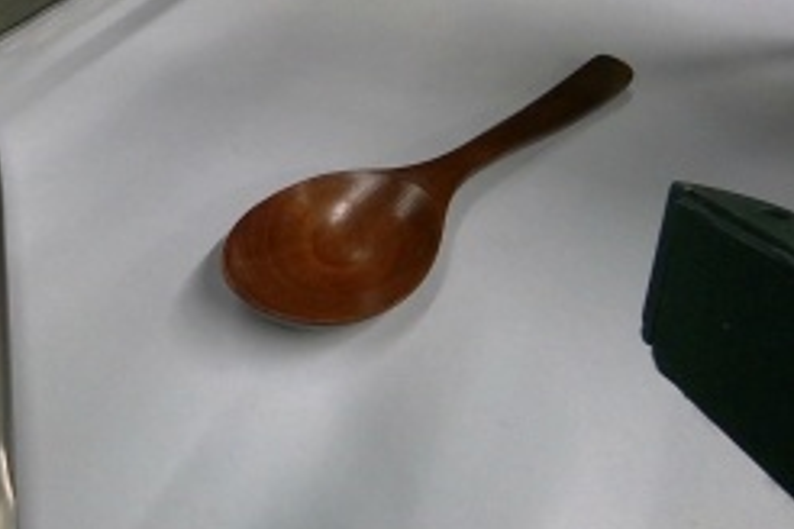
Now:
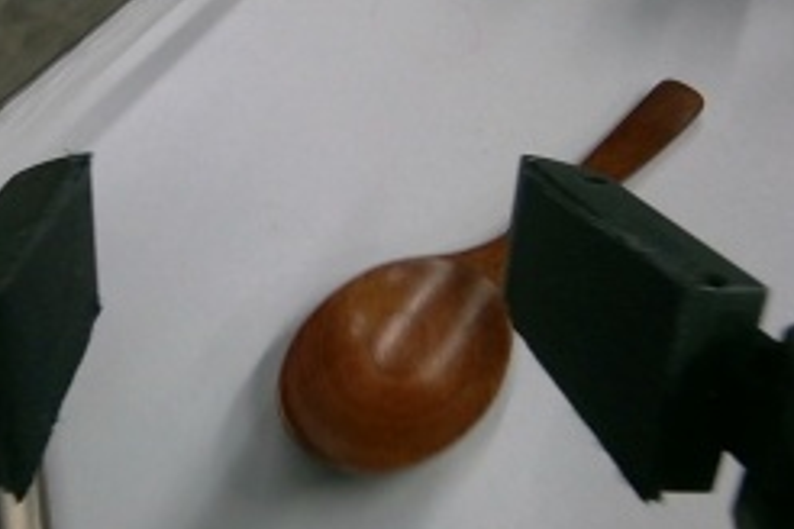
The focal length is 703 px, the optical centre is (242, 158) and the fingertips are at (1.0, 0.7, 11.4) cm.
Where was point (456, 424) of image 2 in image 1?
[384, 296]
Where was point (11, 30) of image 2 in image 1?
out of view
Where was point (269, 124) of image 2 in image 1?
[236, 70]
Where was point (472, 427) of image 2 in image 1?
[400, 302]
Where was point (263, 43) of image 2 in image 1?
[236, 9]
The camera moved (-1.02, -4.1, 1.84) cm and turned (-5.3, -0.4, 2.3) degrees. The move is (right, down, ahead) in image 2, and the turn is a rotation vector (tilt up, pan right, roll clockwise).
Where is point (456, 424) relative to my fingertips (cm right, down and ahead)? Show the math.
Match in image 1: (384, 296)
Lens distortion: small
Without the rotation = (384, 296) rotated by (5.3, 0.4, -2.3) degrees = (391, 224)
Disparity in y = 224 − 424 = -200 px
Pixels from centre = 224 − 158 = 66 px
Depth = (focal length × move down − pixels from centre × move ahead) / disparity = (703 × (-4.1) − 66 × 1.84) / (-200) = (-2882.3 − 121.44) / (-200) = -3003.74 / (-200) = 15.0 cm
Right of the camera = (x − centre x) × depth / focal length = (456 − 242) × 15.0 / 703 = 4.6 cm
Down from the camera = (y − centre y) × depth / focal length = (424 − 158) × 15.0 / 703 = 5.7 cm
Offset = (right, down, depth) − fingertips = (4.6, 5.7, 15.0) − (1.0, 0.7, 11.4) = (3.6, 5.0, 3.6) cm
Between the fingers? no
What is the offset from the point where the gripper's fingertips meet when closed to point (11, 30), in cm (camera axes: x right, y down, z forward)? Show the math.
Match in image 1: out of view, so can't triangulate
Depth ≈ 19.8 cm
Right of the camera = (x − centre x) × depth / focal length = (11 − 242) × 19.8 / 703 = -6.5 cm
Down from the camera = (y − centre y) × depth / focal length = (30 − 158) × 19.8 / 703 = -3.6 cm
Offset = (right, down, depth) − fingertips = (-6.5, -3.6, 19.8) − (1.0, 0.7, 11.4) = (-7.5, -4.3, 8.4) cm
Between the fingers? no
